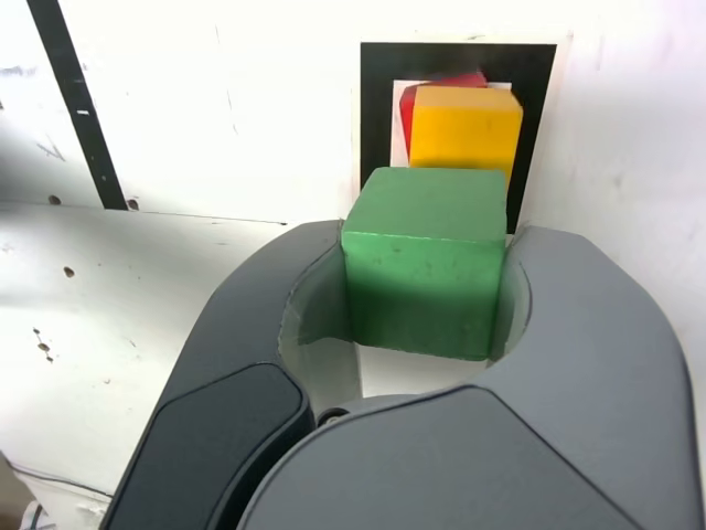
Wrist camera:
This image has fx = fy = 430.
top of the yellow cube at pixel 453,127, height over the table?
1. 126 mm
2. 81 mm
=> 2
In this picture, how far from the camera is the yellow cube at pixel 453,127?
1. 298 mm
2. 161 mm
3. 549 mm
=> 2
